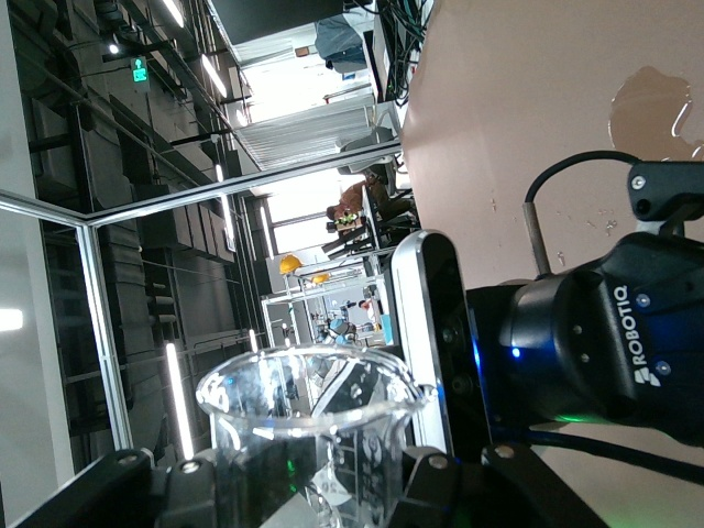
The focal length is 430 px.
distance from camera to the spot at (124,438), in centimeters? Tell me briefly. The camera is separated from the spot at (124,438) by 138.1 cm.
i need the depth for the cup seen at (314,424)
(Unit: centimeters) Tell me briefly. The cup seen at (314,424) sits 10.0 cm from the camera.
